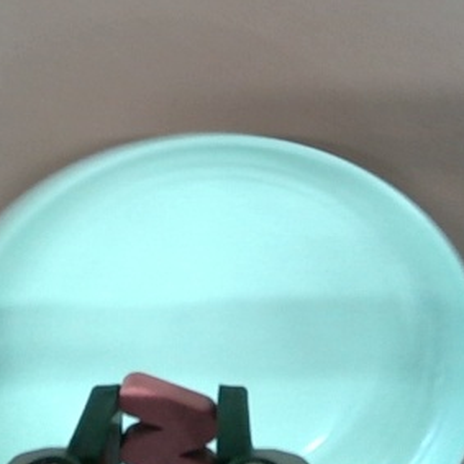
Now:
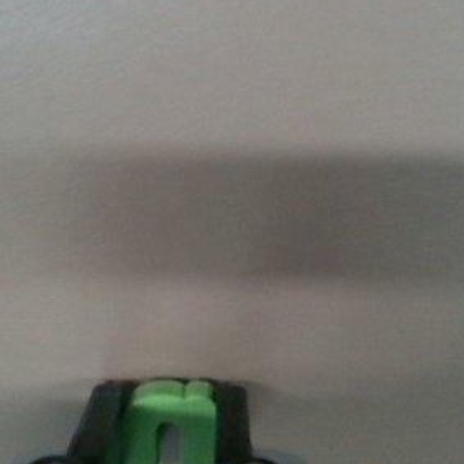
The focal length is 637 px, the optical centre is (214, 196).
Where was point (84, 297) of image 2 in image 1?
out of view
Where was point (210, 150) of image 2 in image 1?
out of view
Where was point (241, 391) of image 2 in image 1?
on the gripper
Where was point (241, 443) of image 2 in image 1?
on the gripper
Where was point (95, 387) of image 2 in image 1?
on the gripper
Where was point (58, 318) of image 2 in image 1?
out of view
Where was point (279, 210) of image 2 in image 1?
out of view
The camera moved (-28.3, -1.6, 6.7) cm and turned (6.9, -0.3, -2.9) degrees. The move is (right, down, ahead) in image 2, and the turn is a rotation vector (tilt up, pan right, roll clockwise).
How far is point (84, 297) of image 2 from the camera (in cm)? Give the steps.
In image 1: out of view, so can't triangulate
Depth by eye ≈ 15.6 cm
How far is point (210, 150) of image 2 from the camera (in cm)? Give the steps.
In image 1: out of view, so can't triangulate
Depth by eye ≈ 14.9 cm
